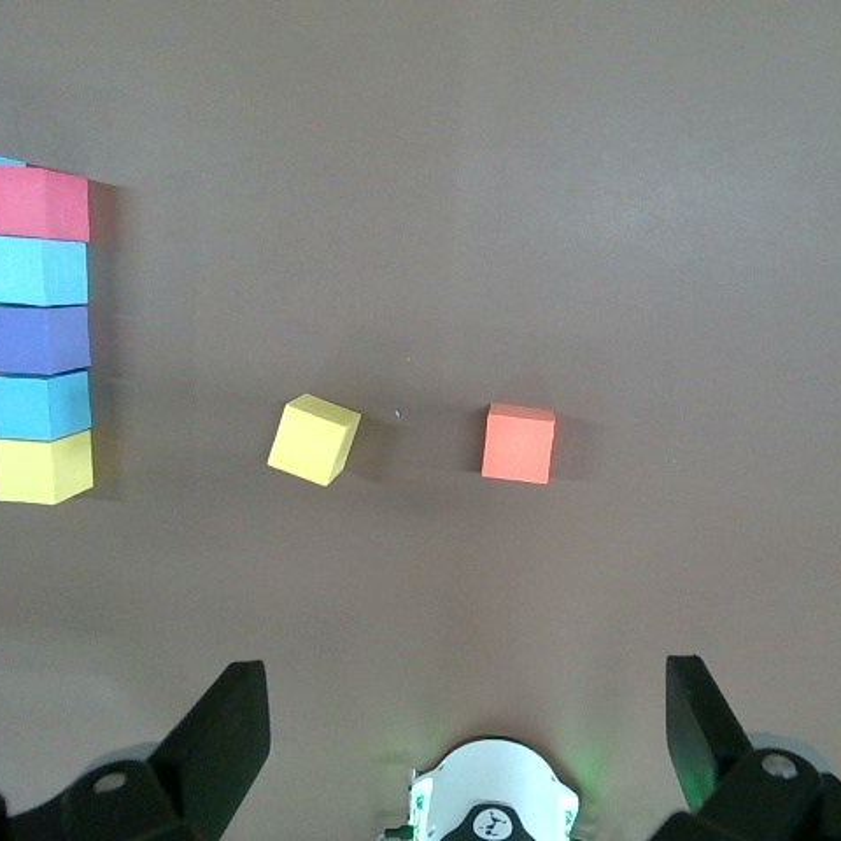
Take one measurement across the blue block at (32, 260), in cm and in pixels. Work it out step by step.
Physical size: about 5.8 cm
Endpoints: (29, 303), (34, 238)
Size in the image = sqrt((34 - 29)^2 + (303 - 238)^2) = 65 px
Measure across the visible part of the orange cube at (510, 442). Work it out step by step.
Physical size: about 6.1 cm
Endpoints: (485, 439), (551, 447)
Size in the image = sqrt((551 - 485)^2 + (447 - 439)^2) = 66 px
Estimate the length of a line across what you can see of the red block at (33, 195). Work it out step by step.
Physical size: about 5.7 cm
Endpoints: (32, 235), (35, 168)
Size in the image = sqrt((35 - 32)^2 + (235 - 168)^2) = 67 px
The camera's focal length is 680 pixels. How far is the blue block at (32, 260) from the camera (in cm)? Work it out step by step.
Depth = focal length * physical size / size in the image = 680 * 5.8 / 65 = 60.7 cm
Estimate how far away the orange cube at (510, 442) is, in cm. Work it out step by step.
Depth = focal length * physical size / size in the image = 680 * 6.1 / 66 = 62.8 cm
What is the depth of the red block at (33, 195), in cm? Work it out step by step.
Depth = focal length * physical size / size in the image = 680 * 5.7 / 67 = 57.9 cm
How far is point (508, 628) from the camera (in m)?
0.73
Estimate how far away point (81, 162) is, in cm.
64.0
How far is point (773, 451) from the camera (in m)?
0.68
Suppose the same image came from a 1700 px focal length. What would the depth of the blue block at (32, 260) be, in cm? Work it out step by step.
Depth = focal length * physical size / size in the image = 1700 * 5.8 / 65 = 151.7 cm
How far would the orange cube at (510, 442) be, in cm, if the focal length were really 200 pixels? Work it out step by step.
Depth = focal length * physical size / size in the image = 200 * 6.1 / 66 = 18.5 cm
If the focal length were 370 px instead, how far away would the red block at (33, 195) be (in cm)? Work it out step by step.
Depth = focal length * physical size / size in the image = 370 * 5.7 / 67 = 31.5 cm
